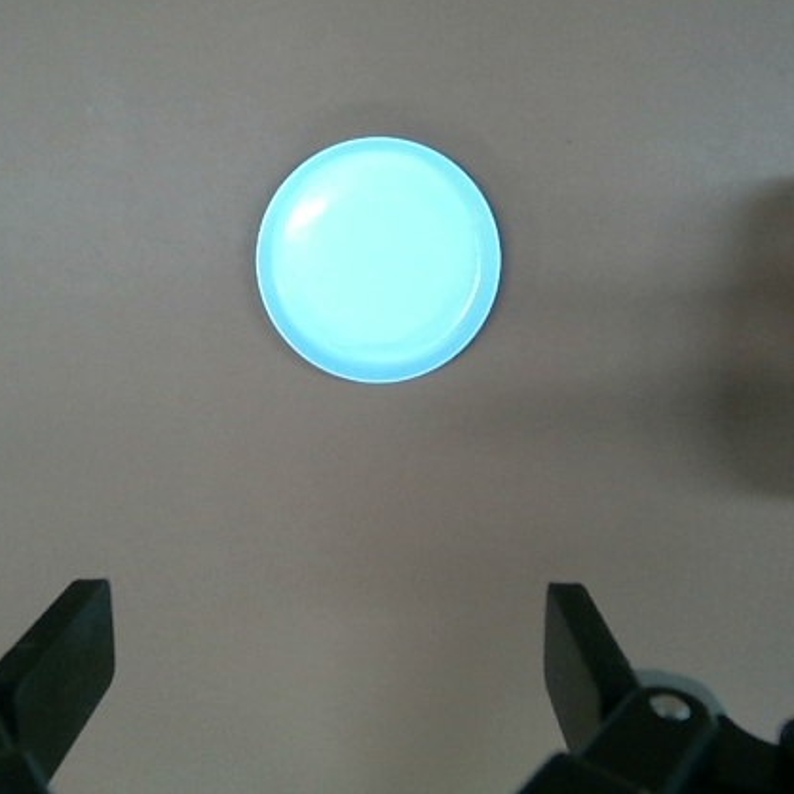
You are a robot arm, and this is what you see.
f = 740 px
Should the hand be moved left or right to match up with the blue plate at (378,238)? Answer: Confirmed: right.
How far ahead of the fingertips is the blue plate at (378,238), measured along the gripper's pointing direction? Answer: 16.5in from the fingertips.
How much do I need to move up or down, in my own frame, to center the gripper on the blue plate at (378,238)? Answer: Target offset 4.3in up.
